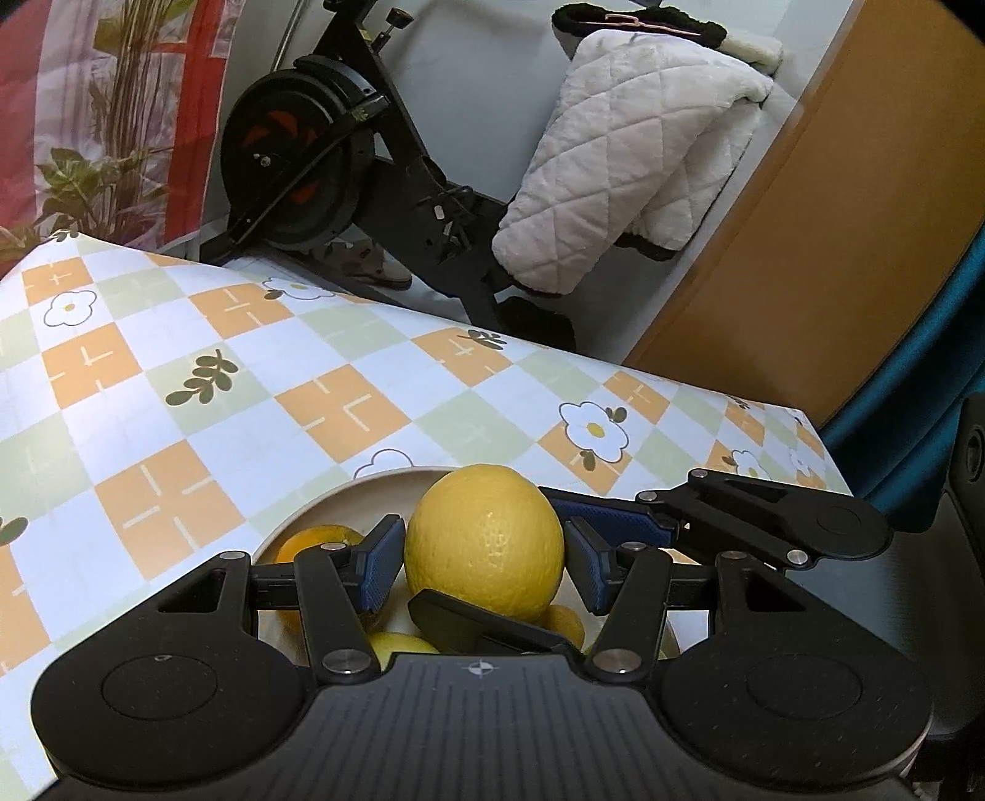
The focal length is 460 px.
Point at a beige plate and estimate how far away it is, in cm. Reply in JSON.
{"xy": [357, 504], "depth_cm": 18.3}
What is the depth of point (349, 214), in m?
0.951
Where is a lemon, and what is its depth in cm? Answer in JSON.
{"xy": [484, 540], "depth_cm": 13.4}
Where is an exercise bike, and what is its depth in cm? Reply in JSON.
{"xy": [306, 174], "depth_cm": 89.7}
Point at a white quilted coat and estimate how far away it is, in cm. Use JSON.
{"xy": [654, 121], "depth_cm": 51.3}
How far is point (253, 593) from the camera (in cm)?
8.6
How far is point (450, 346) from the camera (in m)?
0.323
